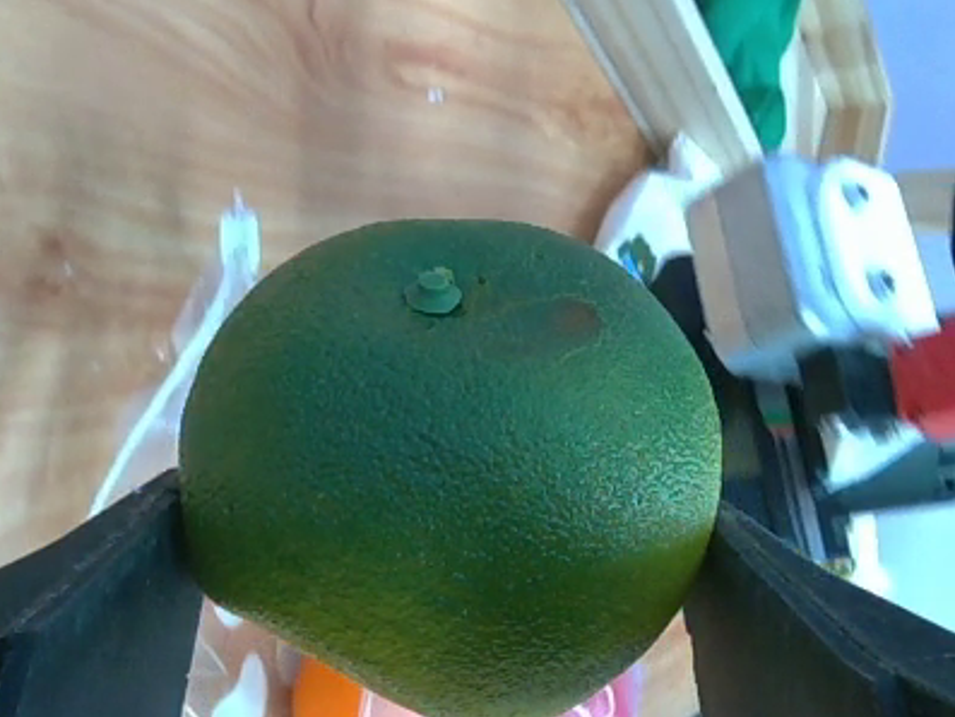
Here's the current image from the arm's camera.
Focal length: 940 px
**Question:** Let's figure out how wide the green fruit is. Use a full sentence.
**Answer:** The estimated width of the green fruit is 6.7 cm.

**Question:** depth of the green fruit
Use a full sentence.
**Answer:** The image puts the green fruit at a depth of 10.6 cm.

